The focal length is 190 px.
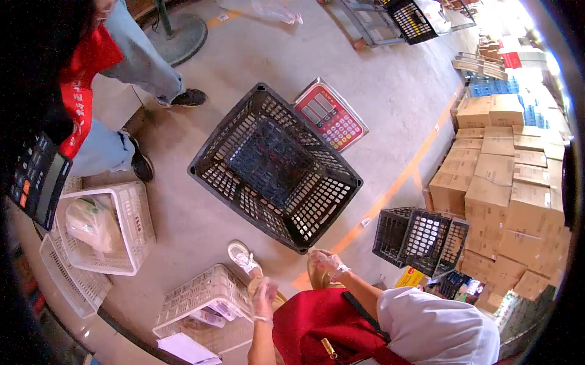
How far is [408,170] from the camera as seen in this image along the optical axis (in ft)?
4.31

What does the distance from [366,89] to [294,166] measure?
79.8cm

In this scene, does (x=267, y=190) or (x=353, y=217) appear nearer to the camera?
(x=267, y=190)

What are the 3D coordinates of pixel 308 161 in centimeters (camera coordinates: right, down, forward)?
(8.1, -10.8, 86.4)

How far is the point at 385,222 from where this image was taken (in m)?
1.19

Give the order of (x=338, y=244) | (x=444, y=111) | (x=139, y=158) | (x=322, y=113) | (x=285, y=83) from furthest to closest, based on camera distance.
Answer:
1. (x=444, y=111)
2. (x=338, y=244)
3. (x=285, y=83)
4. (x=139, y=158)
5. (x=322, y=113)

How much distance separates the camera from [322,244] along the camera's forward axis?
1122 millimetres

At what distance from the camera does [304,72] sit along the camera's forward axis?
97.0cm

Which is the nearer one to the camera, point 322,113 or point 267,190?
point 322,113

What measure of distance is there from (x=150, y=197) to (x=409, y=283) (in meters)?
2.15

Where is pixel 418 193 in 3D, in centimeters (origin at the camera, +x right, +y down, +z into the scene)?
(114.2, 7.4, 140.9)

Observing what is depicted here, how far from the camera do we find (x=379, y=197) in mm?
1217

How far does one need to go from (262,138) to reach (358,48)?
39.82 inches

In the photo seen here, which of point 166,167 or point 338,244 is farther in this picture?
point 338,244

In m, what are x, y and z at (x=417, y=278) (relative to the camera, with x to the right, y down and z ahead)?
(1.219, 0.908, 1.342)

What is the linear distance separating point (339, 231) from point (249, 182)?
663 millimetres

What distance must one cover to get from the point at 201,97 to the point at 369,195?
3.804ft

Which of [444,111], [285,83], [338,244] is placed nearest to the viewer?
[285,83]

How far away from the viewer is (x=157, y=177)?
2.424ft

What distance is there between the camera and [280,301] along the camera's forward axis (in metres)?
0.66

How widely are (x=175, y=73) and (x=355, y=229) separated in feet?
4.23

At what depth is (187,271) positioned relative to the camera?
84.7 centimetres

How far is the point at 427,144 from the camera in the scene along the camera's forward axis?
141.7cm
